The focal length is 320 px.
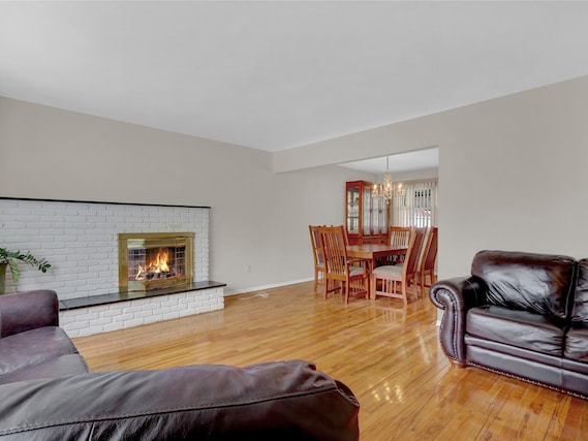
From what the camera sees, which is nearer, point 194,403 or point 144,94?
point 194,403

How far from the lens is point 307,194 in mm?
6084

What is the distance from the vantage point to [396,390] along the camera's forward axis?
2.13 metres

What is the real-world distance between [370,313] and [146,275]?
2.79 m

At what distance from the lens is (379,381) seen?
2.26m

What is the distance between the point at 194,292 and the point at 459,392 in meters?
2.95

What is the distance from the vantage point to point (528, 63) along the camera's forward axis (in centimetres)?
249

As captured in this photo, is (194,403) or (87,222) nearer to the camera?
(194,403)

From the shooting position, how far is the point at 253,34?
6.83ft

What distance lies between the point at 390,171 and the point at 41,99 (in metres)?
6.21

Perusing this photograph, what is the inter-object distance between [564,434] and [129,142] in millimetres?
4537

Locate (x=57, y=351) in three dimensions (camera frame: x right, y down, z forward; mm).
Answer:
(-1216, 674, 1650)

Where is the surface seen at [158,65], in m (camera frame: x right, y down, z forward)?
(-1.04, -1.19, 2.48)

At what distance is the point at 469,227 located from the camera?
3.32 m

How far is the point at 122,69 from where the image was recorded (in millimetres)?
2541

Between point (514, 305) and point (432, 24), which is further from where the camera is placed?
point (514, 305)

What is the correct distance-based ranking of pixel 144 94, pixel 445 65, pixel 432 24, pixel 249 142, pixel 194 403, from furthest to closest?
1. pixel 249 142
2. pixel 144 94
3. pixel 445 65
4. pixel 432 24
5. pixel 194 403

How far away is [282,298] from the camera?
4.68m

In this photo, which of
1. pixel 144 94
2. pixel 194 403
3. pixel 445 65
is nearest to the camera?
pixel 194 403

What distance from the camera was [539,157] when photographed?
115 inches

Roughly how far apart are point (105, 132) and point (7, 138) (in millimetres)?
878

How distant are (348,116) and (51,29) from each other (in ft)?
8.75

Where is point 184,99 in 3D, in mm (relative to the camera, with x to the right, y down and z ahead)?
(-1081, -1190, 3176)
